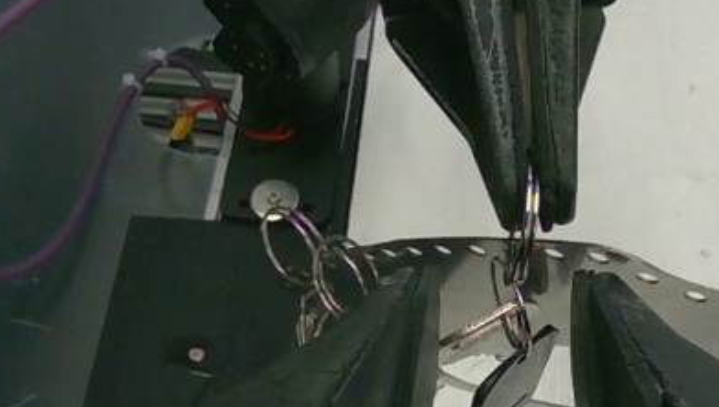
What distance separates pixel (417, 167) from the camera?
Approximately 54.9 cm
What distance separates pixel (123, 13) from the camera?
Approximately 61.5 cm
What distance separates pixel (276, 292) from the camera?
Approximately 50.8 cm
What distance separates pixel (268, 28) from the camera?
Approximately 44.6 cm
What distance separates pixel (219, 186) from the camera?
Approximately 54.6 cm
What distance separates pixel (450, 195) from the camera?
Approximately 53.7 cm
